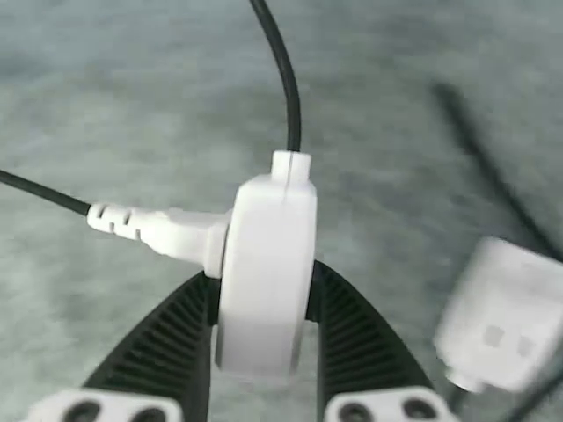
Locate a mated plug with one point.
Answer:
[154, 230]

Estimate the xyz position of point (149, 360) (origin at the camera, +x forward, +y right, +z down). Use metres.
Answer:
(0.085, -0.030, 0.032)

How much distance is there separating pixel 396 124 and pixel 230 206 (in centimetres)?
7.1

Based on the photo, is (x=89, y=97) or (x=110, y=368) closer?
(x=110, y=368)

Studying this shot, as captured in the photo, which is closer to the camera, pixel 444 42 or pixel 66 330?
pixel 444 42

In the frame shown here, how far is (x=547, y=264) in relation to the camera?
0.136 metres

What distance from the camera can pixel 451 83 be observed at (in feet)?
0.483

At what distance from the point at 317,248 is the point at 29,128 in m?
0.123

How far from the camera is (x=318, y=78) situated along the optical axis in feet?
0.489

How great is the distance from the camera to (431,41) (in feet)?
0.477

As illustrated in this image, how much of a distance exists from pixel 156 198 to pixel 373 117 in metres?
0.091

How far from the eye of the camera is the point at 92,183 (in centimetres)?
15.9

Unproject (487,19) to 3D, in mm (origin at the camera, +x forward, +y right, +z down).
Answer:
(144, 71, -69)

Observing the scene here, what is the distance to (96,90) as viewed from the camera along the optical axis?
0.154m

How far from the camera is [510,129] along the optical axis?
5.84 inches

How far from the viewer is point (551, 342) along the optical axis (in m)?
0.137

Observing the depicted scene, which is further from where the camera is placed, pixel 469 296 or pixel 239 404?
pixel 239 404

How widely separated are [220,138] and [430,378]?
0.424ft
